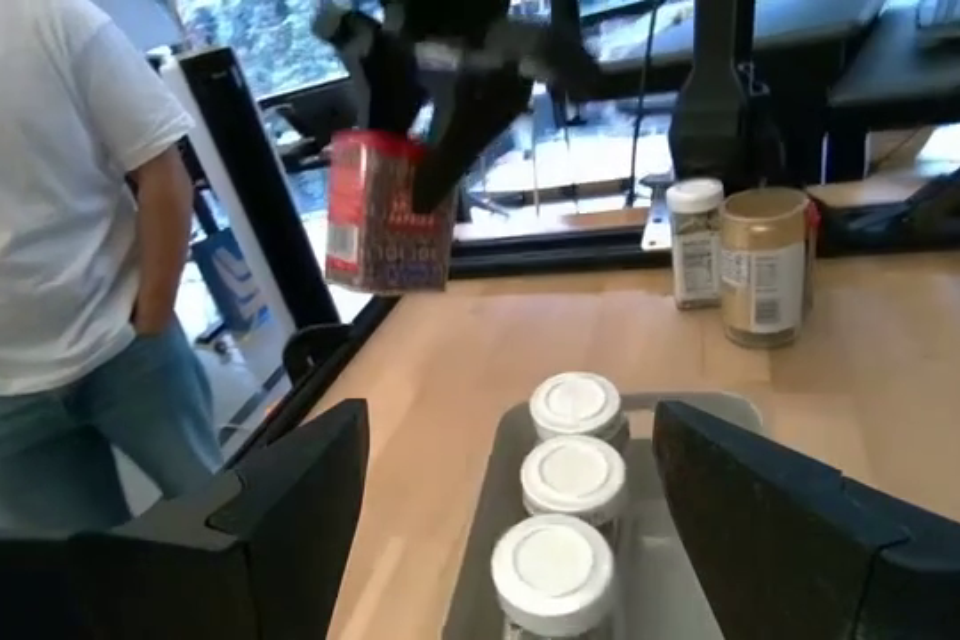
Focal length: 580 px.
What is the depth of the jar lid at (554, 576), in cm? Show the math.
Actual size: about 4.3 cm
Edges: (493, 576), (612, 576)
Size in the image = 612 - 493 = 119 px
Distance from the camera = focal length * actual size / size in the image = 580 * 4.3 / 119 = 21.0 cm
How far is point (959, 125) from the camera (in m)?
0.68
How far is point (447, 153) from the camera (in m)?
0.30
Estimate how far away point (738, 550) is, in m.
0.08
